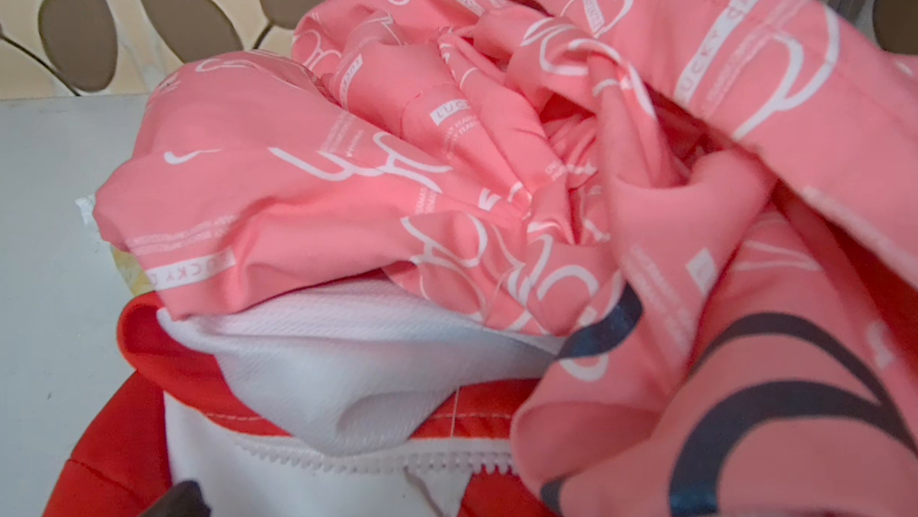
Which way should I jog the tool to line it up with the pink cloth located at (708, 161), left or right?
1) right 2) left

1) right

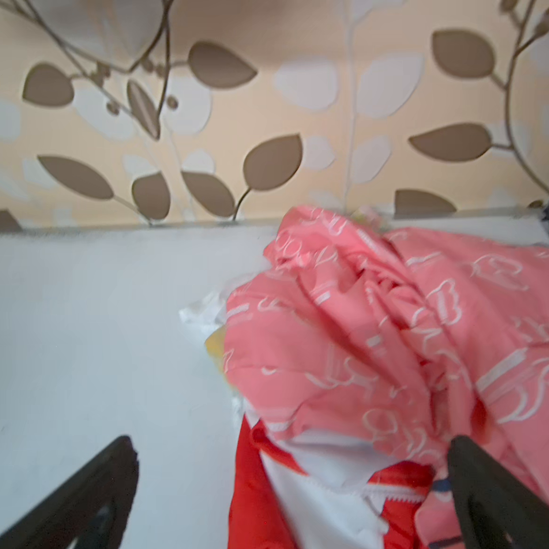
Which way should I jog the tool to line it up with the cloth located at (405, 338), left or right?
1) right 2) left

1) right

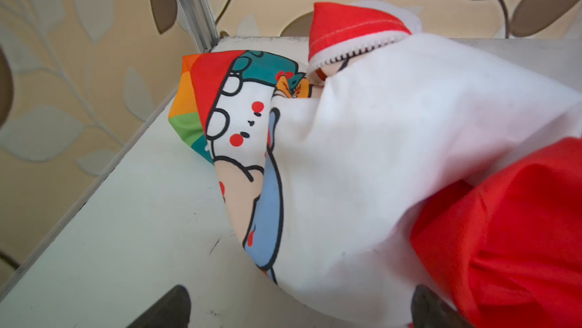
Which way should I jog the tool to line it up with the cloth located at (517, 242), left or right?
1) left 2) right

2) right

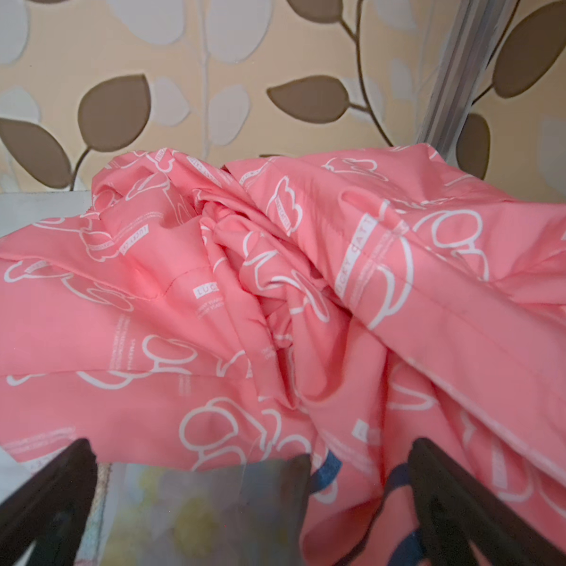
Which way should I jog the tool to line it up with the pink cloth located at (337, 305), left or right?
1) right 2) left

1) right

